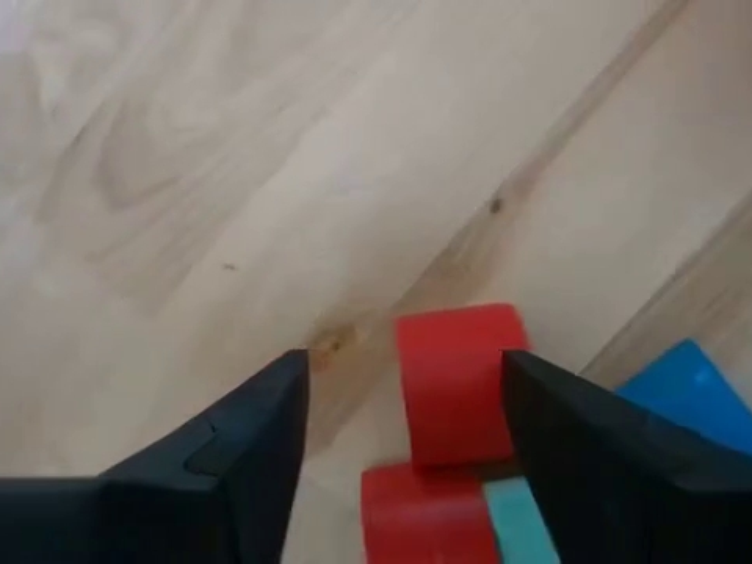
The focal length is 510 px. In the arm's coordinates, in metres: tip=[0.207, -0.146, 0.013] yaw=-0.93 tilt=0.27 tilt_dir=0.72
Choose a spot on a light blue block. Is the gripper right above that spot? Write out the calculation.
Light blue block: at (522, 535)
Going straight down, the gripper lands at: (397, 367)
Error right in the picture: about 0.029 m
Error up in the picture: about -0.039 m
Picture right, in the arm's axes = (cos(yaw), sin(yaw)) = (cos(-0.93), sin(-0.93)) = (0.598, -0.802)
Picture up, in the arm's axes = (-sin(yaw), cos(yaw)) = (0.802, 0.598)
Move = error right * picture right + error up * picture up = 0.029 * (0.598, -0.802) + (-0.039) * (0.802, 0.598) = (-0.014, -0.047) m
Goal = tip + move = (0.207, -0.146) + (-0.014, -0.047) = (0.193, -0.193) m
Distance to move = sqrt((-0.014)^2 + (-0.047)^2) = 0.049 m
Lined up (within 0.02 m)? 0.049 >= 0.02, so no
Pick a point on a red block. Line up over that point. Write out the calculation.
Red block: at (451, 342)
Going straight down, the gripper lands at: (397, 367)
Error right in the picture: about 0.013 m
Error up in the picture: about 0.005 m
Picture right, in the arm's axes = (cos(yaw), sin(yaw)) = (cos(-0.93), sin(-0.93)) = (0.598, -0.802)
Picture up, in the arm's axes = (-sin(yaw), cos(yaw)) = (0.802, 0.598)
Move = error right * picture right + error up * picture up = 0.013 * (0.598, -0.802) + 0.005 * (0.802, 0.598) = (0.012, -0.007) m
Goal = tip + move = (0.207, -0.146) + (0.012, -0.007) = (0.219, -0.153) m
Distance to move = sqrt(0.012^2 + (-0.007)^2) = 0.014 m
Already lined up (within 0.02 m)? 0.014 < 0.02, so yes
